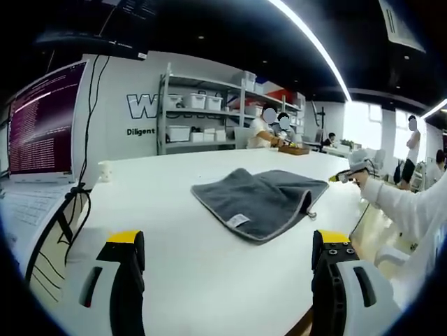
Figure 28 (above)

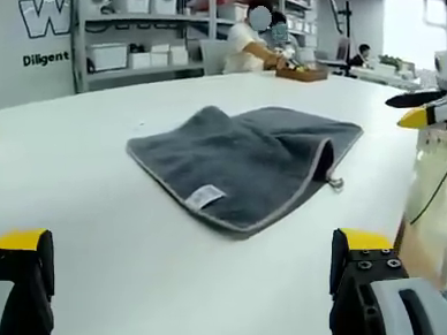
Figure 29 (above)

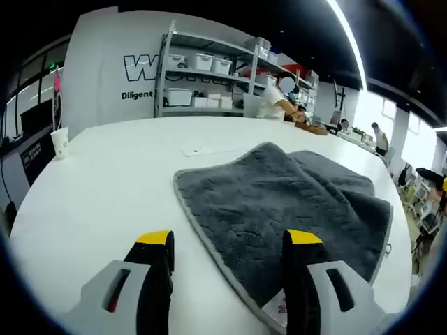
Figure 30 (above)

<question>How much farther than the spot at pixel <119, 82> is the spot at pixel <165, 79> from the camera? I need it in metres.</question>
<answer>0.444 m.</answer>
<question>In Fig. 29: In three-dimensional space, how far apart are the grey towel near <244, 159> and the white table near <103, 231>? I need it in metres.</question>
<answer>0.271 m.</answer>
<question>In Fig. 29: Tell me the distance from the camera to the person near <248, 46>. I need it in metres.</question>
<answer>1.665 m.</answer>
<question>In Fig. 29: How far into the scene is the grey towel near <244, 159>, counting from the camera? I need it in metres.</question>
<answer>0.444 m.</answer>
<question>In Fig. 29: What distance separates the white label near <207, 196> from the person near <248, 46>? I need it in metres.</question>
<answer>1.640 m.</answer>
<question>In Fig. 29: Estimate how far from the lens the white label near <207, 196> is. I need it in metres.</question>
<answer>0.336 m.</answer>
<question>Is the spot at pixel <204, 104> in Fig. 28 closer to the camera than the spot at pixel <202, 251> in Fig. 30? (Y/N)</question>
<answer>N.</answer>
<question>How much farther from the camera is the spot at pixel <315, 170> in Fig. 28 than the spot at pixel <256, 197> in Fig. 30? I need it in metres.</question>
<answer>0.616 m.</answer>
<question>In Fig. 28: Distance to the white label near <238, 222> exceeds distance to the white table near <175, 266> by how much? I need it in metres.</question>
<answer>0.130 m.</answer>
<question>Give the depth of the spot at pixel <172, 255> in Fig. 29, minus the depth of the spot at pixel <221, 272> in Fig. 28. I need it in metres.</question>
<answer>0.048 m.</answer>
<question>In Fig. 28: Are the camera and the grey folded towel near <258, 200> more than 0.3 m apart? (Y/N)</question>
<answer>Y.</answer>
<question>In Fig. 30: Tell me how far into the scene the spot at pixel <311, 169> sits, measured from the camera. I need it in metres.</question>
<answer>0.352 m.</answer>
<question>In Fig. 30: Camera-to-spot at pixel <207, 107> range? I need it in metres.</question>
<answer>2.288 m.</answer>
